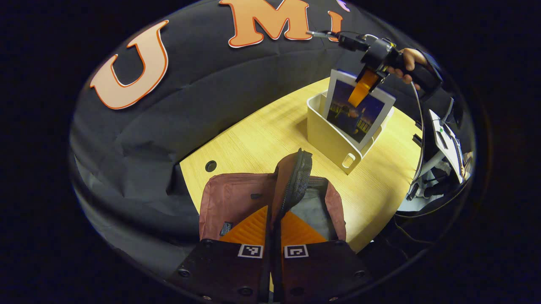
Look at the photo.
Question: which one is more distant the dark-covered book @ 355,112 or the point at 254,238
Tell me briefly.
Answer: The dark-covered book @ 355,112.

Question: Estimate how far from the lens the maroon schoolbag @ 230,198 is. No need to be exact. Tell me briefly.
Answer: Roughly 0.35 m.

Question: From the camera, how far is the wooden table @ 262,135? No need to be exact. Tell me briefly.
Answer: About 0.58 m from the camera.

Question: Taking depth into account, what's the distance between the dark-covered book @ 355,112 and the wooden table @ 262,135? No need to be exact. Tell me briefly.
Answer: roughly 0.39 m

